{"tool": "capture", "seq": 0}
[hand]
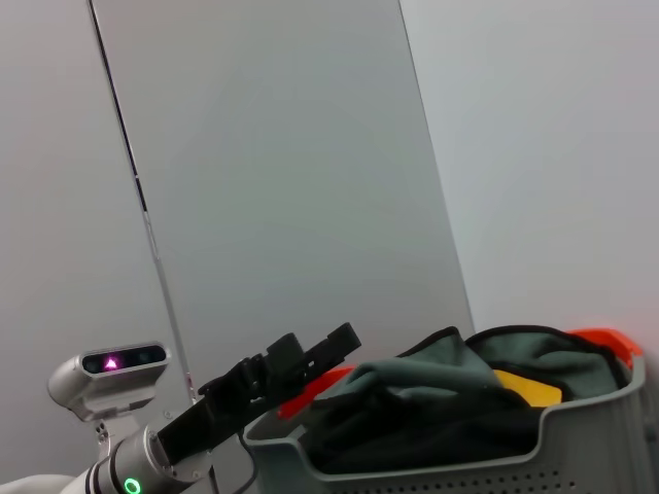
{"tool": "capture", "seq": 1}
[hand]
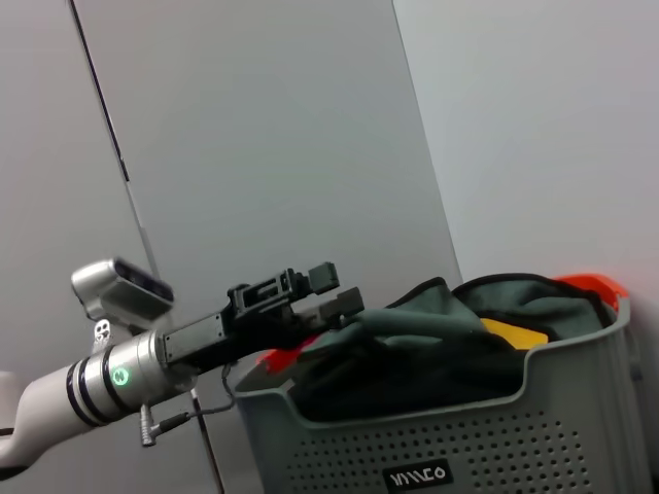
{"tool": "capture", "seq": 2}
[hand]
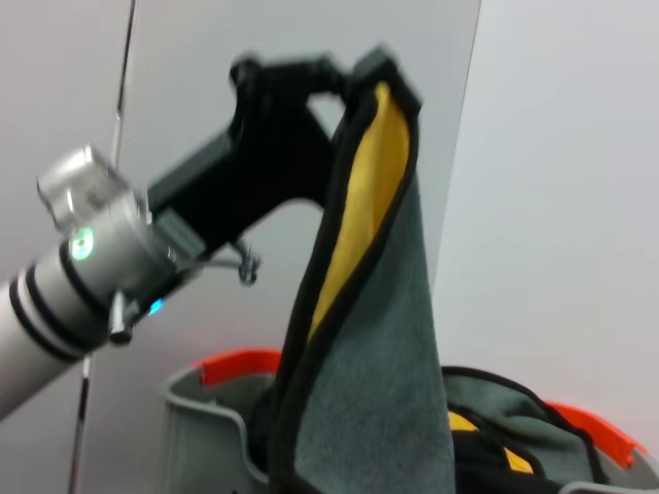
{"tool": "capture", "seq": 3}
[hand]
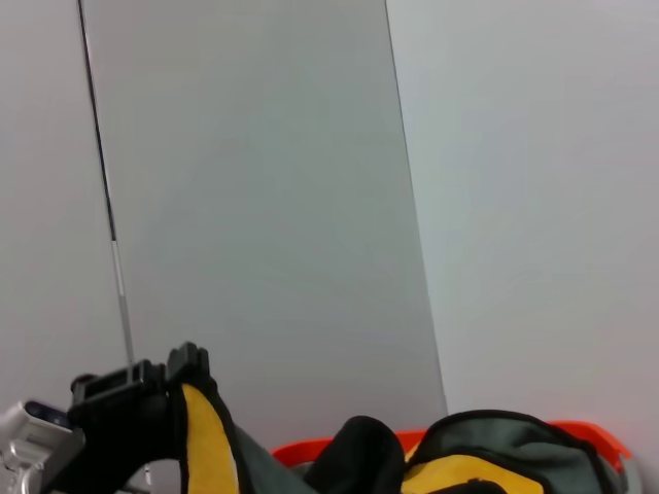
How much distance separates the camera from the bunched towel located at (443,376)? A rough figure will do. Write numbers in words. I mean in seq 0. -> fifty-eight centimetres
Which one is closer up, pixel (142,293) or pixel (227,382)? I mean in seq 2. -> pixel (142,293)
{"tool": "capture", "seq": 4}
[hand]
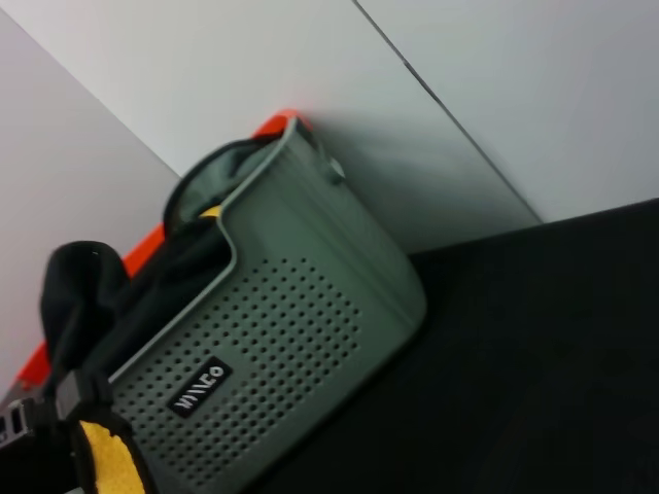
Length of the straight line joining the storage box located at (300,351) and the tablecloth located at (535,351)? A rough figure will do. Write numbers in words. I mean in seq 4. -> seventeen centimetres
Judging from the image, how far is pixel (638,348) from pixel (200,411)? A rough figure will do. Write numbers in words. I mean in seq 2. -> thirty-eight centimetres
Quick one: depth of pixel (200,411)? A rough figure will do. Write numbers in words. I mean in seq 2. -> forty-two centimetres
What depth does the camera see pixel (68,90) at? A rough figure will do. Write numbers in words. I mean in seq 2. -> fifty-eight centimetres
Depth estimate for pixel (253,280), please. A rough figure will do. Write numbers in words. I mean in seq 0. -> seventy-eight centimetres
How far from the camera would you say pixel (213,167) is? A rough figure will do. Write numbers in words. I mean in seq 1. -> seventy-six centimetres
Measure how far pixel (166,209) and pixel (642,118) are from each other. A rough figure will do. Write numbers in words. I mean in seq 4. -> forty-six centimetres
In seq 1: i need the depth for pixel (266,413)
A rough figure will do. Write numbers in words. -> fifty-five centimetres
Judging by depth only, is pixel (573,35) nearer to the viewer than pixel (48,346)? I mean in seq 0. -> yes
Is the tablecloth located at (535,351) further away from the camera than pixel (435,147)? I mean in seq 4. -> no
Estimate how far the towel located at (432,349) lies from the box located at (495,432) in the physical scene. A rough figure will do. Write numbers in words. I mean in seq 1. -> eight centimetres
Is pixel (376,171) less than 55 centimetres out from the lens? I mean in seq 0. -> no
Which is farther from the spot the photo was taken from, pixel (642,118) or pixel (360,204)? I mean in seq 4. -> pixel (360,204)
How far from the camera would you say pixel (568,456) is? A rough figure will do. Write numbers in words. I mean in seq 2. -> fifty-five centimetres
